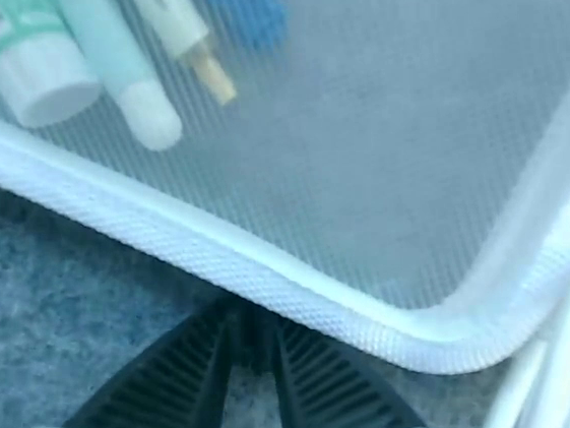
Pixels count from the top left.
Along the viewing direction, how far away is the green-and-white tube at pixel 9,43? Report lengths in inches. 4
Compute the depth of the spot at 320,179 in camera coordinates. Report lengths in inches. 5
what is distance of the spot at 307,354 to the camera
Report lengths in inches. 4
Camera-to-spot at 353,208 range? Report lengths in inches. 5
